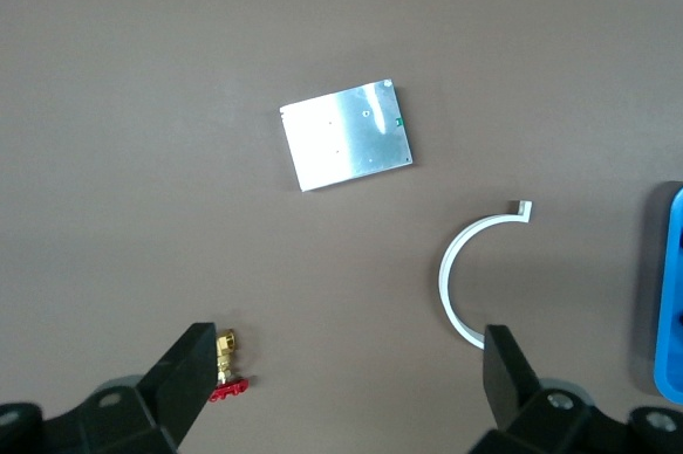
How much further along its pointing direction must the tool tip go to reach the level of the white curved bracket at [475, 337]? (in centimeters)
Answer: 35.7 cm from the fingertips.
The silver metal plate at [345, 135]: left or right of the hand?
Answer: Left, no doubt.
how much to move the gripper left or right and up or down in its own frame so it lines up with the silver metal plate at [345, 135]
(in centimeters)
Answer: The gripper should go 2.8 cm left and 8.0 cm up.
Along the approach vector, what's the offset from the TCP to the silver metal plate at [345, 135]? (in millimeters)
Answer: 357 mm more.
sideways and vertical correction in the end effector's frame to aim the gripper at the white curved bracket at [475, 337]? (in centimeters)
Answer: It's 12.3 cm right and 15.8 cm down.
